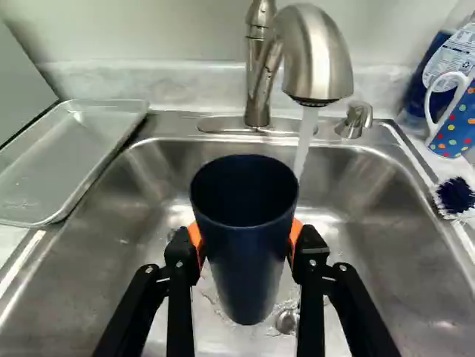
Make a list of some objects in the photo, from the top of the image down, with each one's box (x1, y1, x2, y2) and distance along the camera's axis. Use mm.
1. stainless steel faucet: [244, 0, 353, 128]; 119 mm
2. metal baking tray: [0, 100, 148, 228]; 316 mm
3. stainless steel sink: [0, 112, 475, 357]; 370 mm

